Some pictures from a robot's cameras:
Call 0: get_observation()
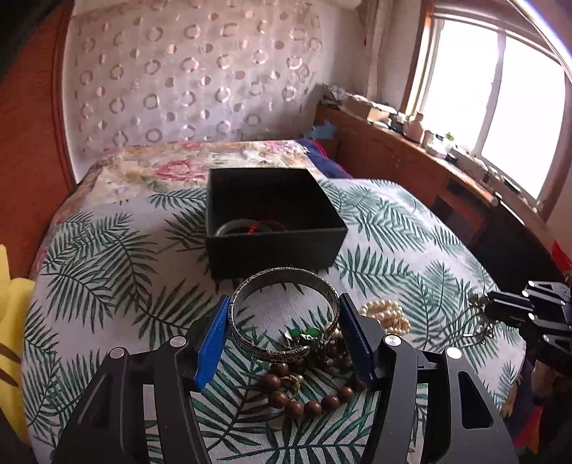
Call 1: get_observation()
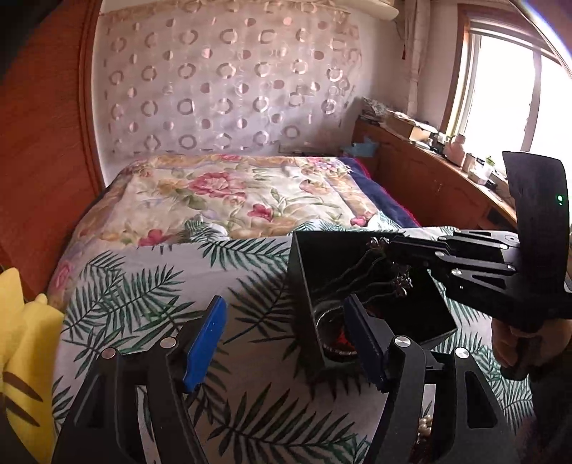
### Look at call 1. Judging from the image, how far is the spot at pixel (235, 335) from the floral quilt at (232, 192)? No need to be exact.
80 centimeters

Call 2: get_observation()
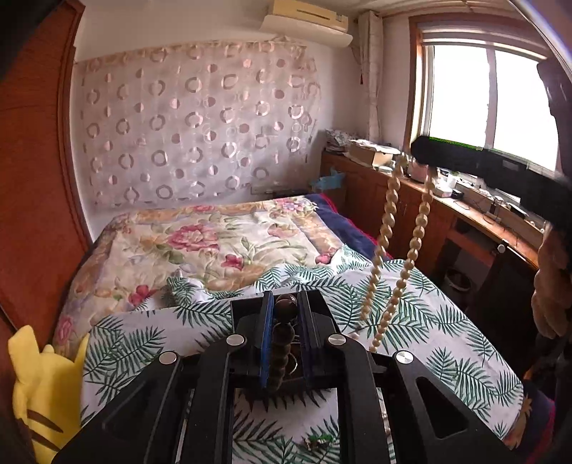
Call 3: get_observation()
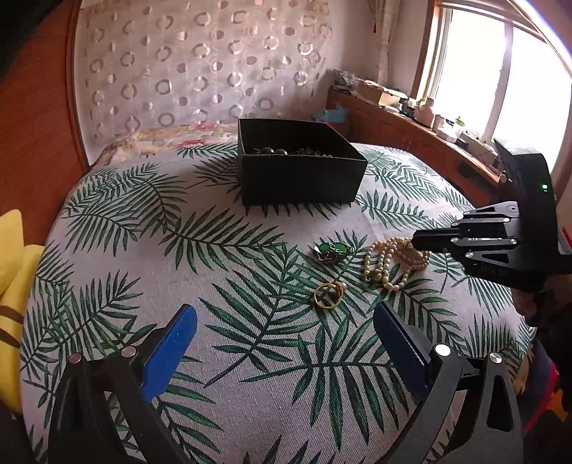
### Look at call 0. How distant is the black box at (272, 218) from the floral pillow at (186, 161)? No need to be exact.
98 centimeters

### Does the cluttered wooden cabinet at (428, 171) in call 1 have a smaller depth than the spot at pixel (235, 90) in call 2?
yes

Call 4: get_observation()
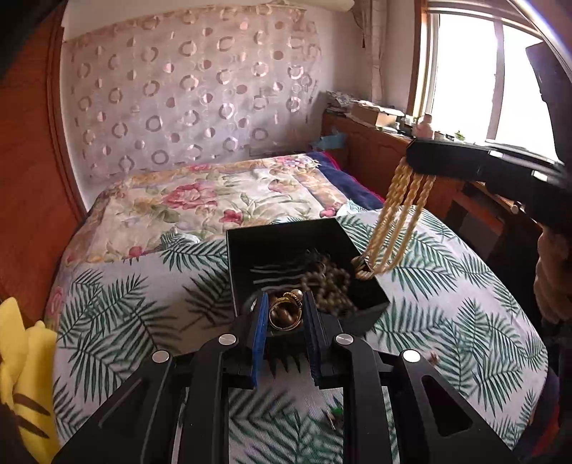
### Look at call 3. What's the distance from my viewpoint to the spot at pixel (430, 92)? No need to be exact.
132 centimeters

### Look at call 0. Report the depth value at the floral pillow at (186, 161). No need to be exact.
102 centimeters

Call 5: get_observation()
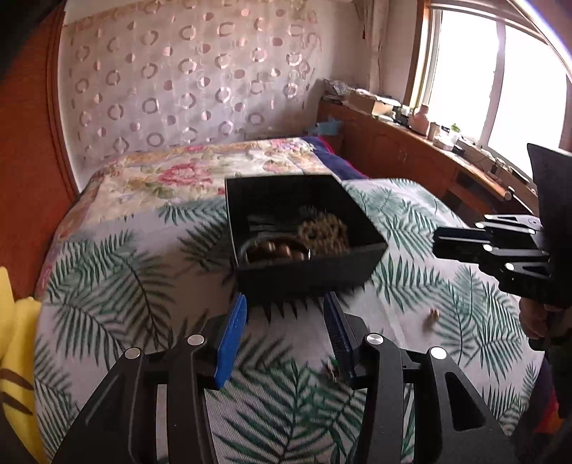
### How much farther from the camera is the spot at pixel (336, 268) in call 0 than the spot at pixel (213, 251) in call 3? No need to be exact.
6 centimeters

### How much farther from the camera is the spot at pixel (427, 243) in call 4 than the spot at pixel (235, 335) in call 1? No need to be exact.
15 centimeters

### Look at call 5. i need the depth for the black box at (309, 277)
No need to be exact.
17 centimeters

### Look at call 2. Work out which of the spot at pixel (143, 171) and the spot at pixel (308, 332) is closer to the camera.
the spot at pixel (308, 332)

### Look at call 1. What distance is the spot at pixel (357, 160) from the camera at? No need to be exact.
139 centimeters

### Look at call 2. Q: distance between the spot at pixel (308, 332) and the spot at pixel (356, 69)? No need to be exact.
264 centimeters

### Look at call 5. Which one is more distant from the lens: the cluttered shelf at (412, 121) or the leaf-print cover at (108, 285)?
the cluttered shelf

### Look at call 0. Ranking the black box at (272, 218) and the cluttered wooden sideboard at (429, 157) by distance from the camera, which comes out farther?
the cluttered wooden sideboard

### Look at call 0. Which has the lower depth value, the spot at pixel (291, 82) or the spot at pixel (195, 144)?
the spot at pixel (195, 144)

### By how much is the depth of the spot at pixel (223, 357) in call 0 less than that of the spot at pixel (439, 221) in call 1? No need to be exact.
106 centimeters

